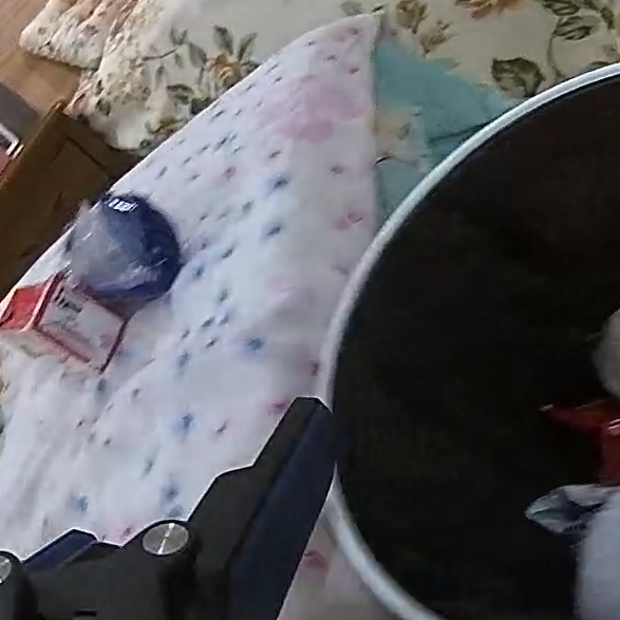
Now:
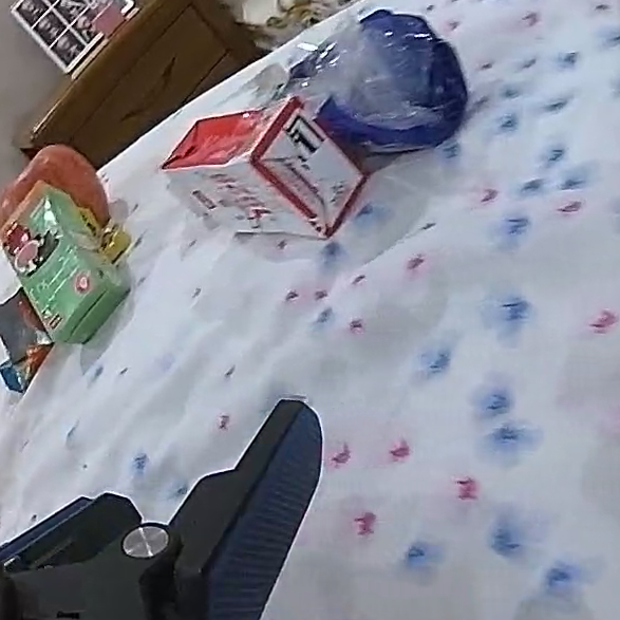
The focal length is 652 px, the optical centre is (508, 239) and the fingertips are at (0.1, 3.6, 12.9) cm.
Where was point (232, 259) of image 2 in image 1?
[58, 395]
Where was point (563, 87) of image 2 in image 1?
[234, 235]
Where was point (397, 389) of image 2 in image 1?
[128, 487]
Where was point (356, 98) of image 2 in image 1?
[94, 269]
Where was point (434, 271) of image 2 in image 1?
[146, 398]
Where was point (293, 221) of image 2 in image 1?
[81, 364]
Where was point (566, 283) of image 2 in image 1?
[209, 401]
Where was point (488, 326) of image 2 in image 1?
[173, 436]
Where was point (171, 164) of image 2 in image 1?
[0, 327]
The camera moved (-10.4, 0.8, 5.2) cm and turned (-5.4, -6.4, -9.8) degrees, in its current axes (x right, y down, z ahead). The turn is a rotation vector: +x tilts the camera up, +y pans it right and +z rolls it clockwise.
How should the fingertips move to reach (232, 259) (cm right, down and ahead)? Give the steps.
Same point in image 1: (58, 395)
Lens distortion: too large to triangulate
Depth by eye ~ 27.4 cm
Right of the camera ~ -12.4 cm
Down from the camera ~ 0.9 cm
Offset = (right, down, depth) - fingertips = (-12.4, 0.9, 27.4) - (0.1, 3.6, 12.9) = (-12.5, -2.7, 14.5) cm
Would the fingertips close on that exact spot? no
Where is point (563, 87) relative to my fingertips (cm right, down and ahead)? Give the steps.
Same point in image 1: (234, 235)
Lens distortion: too large to triangulate
Depth by eye ~ 22.7 cm
Right of the camera = (x - centre x) * depth / focal length = (563 - 508) * 22.7 / 652 = 1.9 cm
Down from the camera = (y - centre y) * depth / focal length = (87 - 239) * 22.7 / 652 = -5.3 cm
Offset = (right, down, depth) - fingertips = (1.9, -5.3, 22.7) - (0.1, 3.6, 12.9) = (1.8, -8.9, 9.8) cm
Would the fingertips close on that exact spot? no
